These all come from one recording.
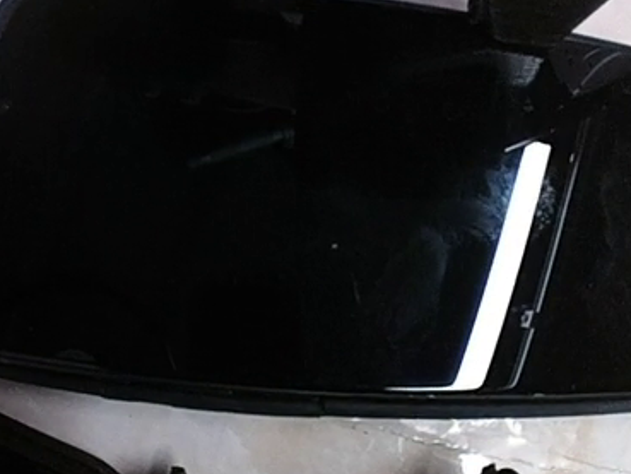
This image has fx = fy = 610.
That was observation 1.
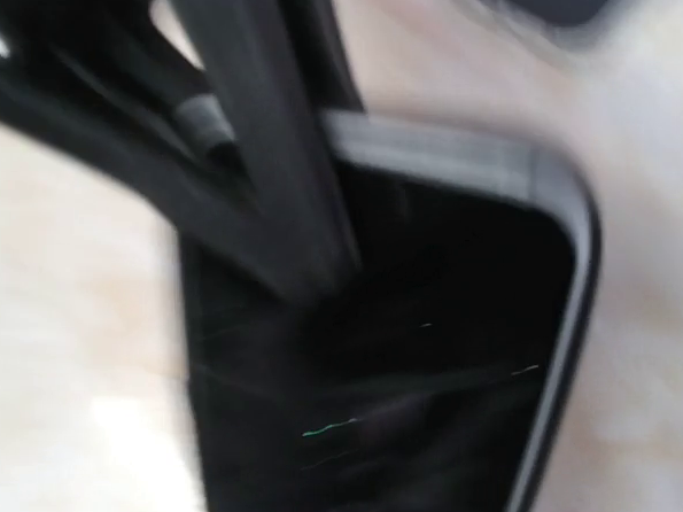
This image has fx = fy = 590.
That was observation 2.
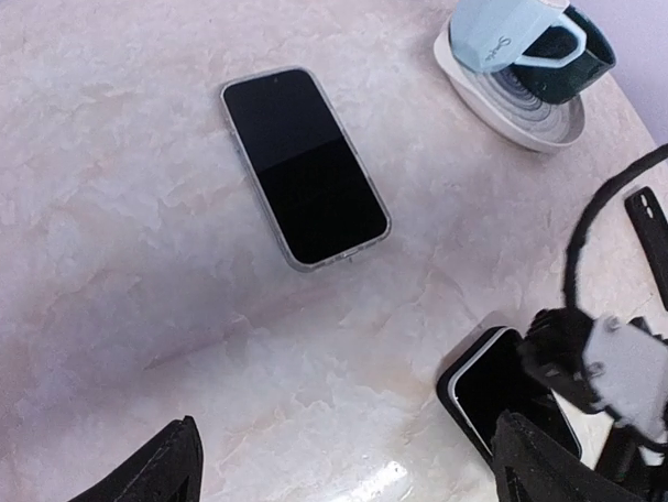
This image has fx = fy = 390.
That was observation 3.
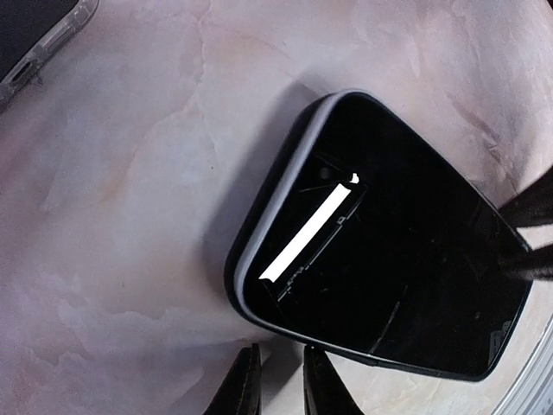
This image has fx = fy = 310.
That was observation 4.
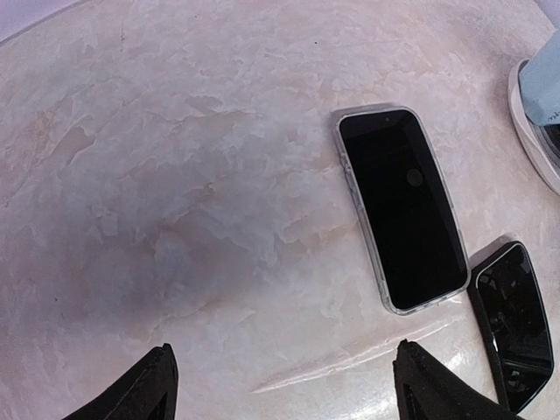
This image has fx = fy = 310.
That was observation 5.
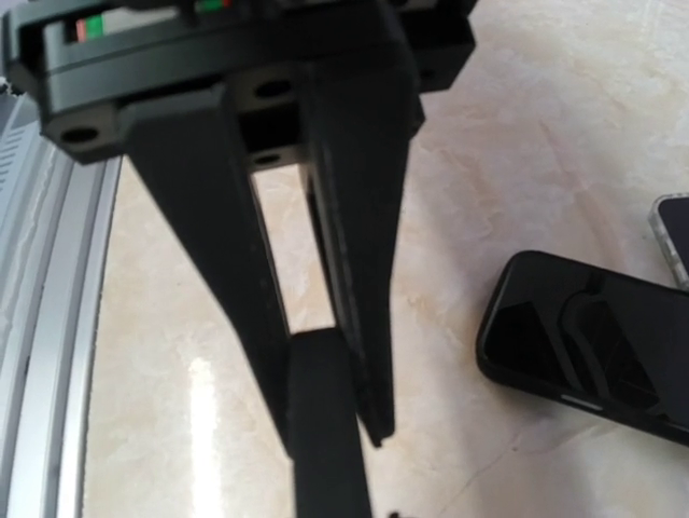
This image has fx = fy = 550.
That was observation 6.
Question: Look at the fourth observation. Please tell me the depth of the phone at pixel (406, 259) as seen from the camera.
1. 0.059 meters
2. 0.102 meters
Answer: 2

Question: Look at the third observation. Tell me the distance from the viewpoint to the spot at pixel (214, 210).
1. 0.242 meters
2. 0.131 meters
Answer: 1

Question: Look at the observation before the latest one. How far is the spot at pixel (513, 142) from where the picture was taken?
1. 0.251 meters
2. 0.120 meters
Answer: 1

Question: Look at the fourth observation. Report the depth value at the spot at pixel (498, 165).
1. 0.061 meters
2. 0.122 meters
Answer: 2

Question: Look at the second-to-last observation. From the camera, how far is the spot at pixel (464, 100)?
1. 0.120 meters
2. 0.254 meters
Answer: 2

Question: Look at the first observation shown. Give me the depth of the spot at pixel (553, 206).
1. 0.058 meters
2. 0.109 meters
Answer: 2

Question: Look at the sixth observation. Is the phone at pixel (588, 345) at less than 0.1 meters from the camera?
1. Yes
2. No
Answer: 2

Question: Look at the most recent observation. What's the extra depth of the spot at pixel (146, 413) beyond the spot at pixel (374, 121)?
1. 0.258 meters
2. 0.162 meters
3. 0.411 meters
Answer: 2

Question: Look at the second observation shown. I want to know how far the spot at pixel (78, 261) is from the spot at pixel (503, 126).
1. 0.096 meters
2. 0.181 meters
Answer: 2

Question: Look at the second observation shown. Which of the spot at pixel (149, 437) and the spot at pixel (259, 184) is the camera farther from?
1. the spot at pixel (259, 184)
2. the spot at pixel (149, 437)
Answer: 2

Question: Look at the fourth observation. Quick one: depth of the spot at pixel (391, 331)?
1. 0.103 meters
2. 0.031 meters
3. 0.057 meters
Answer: 1

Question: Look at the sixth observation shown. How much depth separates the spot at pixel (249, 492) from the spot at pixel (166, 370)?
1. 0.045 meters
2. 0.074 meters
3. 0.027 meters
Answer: 1

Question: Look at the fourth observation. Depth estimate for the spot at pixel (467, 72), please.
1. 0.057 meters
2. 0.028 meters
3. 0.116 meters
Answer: 3

